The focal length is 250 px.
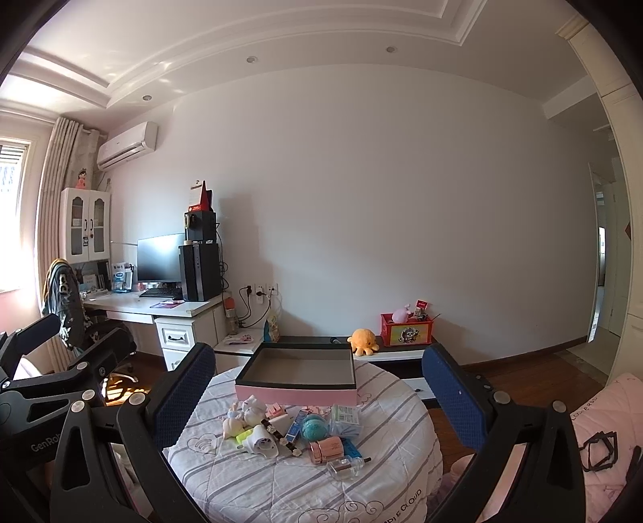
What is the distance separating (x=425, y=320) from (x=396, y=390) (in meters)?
1.13

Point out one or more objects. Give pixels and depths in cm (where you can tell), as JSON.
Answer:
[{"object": "rose-gold jar", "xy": [326, 449], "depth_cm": 33.3}, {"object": "round table", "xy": [398, 455], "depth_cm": 33.1}, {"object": "low cabinet", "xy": [398, 352], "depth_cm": 141.7}, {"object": "white plug", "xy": [263, 441], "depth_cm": 36.4}, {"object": "teal round case", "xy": [314, 427], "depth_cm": 37.4}, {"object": "clear bottle", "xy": [346, 467]}]

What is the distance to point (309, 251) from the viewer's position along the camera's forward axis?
171.2 centimetres

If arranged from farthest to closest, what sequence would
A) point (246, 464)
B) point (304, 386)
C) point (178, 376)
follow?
1. point (304, 386)
2. point (246, 464)
3. point (178, 376)

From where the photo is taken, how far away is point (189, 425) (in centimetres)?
40.2

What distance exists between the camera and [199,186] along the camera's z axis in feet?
4.85

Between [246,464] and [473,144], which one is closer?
[246,464]

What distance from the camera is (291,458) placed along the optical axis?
0.34 meters

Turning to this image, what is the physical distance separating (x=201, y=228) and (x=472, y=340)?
7.172ft

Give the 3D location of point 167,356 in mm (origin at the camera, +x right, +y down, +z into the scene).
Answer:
(-948, 512, 1308)

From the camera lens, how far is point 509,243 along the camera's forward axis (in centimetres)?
156.1

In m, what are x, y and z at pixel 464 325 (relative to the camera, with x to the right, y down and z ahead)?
(1.151, 0.391, 1.661)

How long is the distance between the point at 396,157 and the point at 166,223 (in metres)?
1.92

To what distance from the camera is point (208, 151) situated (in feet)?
5.58

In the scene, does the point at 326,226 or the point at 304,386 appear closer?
the point at 304,386

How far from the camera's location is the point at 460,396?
3.12 inches

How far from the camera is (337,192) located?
1656mm

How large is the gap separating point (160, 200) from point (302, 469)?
221.4 cm
